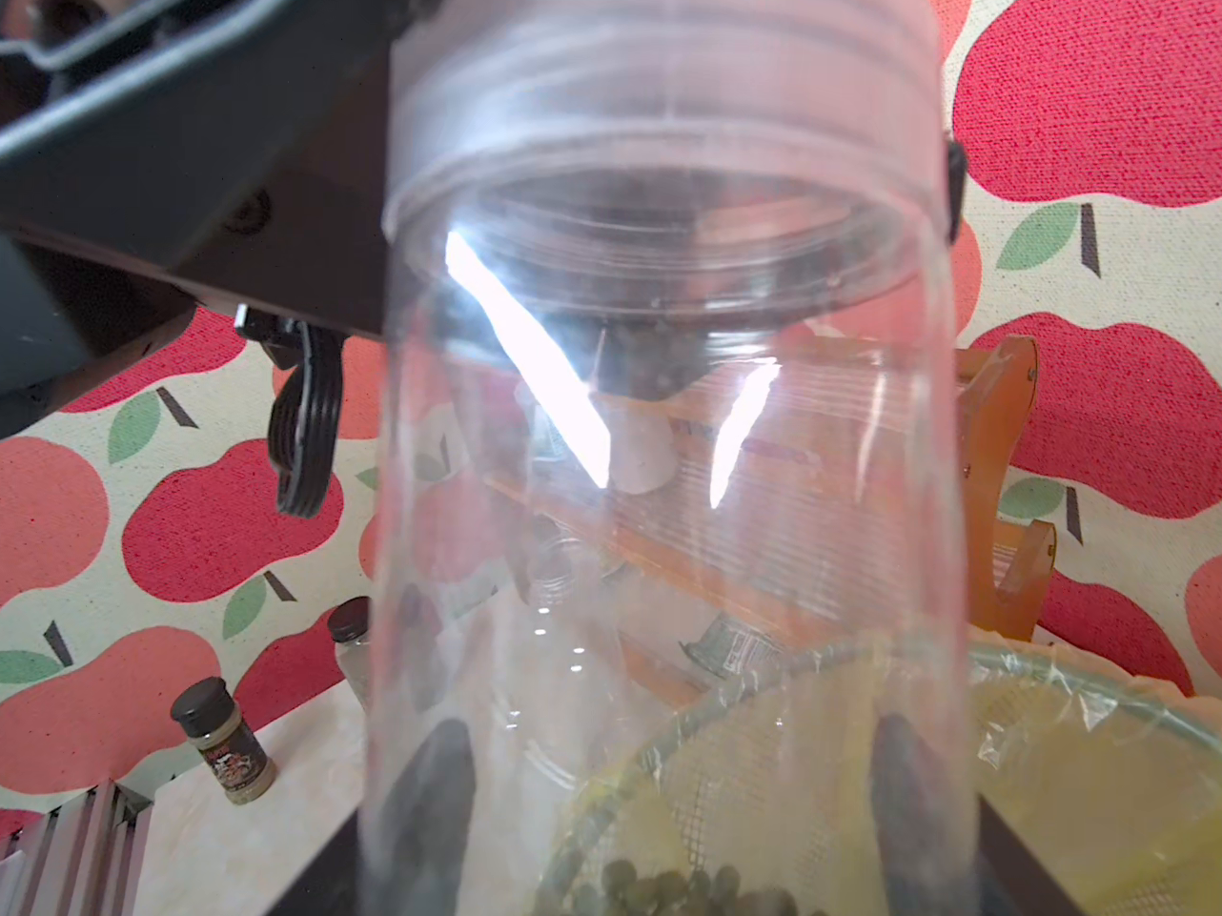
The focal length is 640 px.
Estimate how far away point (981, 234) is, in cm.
47.8
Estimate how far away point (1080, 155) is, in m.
0.407
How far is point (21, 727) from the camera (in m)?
0.596
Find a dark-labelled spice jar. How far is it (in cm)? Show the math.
Pixel: (204, 708)
Edges: (191, 687), (256, 797)
Apparent size = √((256 − 191)² + (797 − 687)²) = 128 px
True size ≈ 11.2 cm
Distance from the camera = focal length × true size ÷ apparent size = 640 × 11.2 ÷ 128 = 56.0 cm
